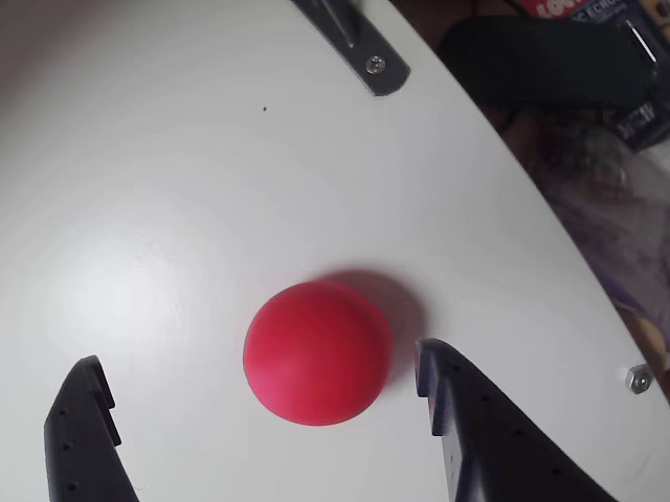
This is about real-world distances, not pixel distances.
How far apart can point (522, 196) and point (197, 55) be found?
166 mm

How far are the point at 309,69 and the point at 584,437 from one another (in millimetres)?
226

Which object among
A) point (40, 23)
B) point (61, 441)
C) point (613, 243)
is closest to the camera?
point (61, 441)

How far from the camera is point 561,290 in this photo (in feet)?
0.842

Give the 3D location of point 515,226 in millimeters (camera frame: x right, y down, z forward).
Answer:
(62, -9, 253)

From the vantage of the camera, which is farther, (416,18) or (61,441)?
(416,18)

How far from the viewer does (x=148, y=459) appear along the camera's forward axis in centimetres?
25.6

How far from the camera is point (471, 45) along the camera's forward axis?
38.8cm

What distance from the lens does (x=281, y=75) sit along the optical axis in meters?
0.249

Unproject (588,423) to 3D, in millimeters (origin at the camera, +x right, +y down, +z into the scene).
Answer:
(108, 90, 262)

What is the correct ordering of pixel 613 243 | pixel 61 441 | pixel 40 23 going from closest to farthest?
pixel 61 441
pixel 40 23
pixel 613 243

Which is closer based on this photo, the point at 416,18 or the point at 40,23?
the point at 40,23

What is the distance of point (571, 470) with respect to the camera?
0.082 m

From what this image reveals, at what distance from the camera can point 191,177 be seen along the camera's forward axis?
0.823 feet

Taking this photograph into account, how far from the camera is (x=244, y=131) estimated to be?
0.250 meters

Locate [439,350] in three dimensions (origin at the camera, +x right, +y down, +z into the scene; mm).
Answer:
(14, 24, 129)

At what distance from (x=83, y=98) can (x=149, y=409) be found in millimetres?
161

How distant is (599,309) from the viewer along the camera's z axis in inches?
10.14

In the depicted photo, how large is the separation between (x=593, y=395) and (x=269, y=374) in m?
0.160

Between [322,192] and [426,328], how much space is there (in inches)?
3.01

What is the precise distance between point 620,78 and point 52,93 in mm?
403

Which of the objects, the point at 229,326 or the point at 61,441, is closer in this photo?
the point at 61,441

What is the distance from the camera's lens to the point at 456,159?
25.1 cm
